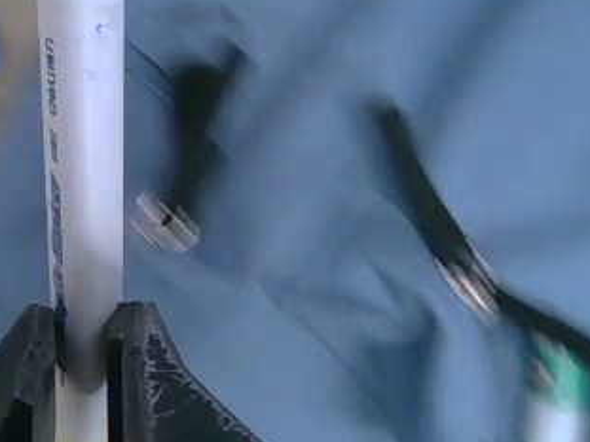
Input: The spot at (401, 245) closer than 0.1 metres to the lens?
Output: No.
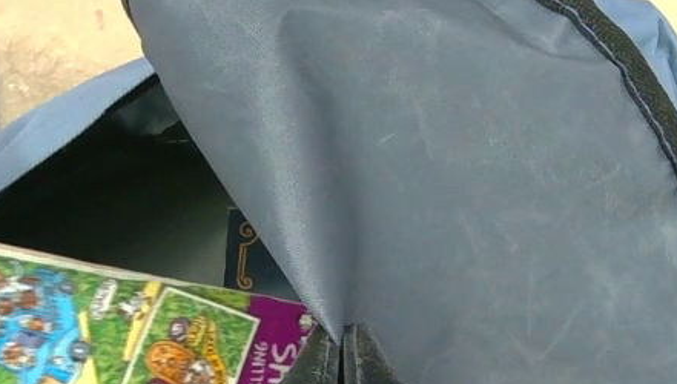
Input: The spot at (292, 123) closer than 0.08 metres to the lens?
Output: No.
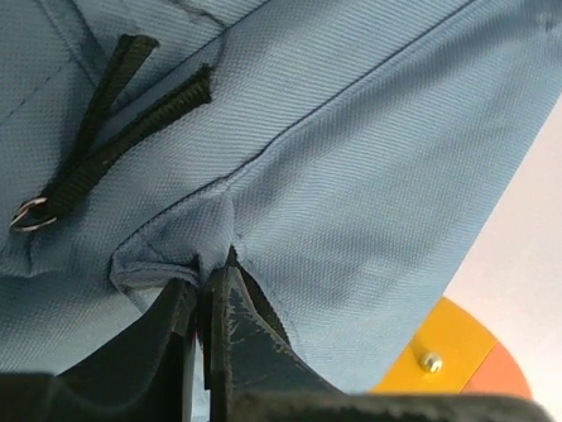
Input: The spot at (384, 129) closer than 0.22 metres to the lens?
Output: Yes.
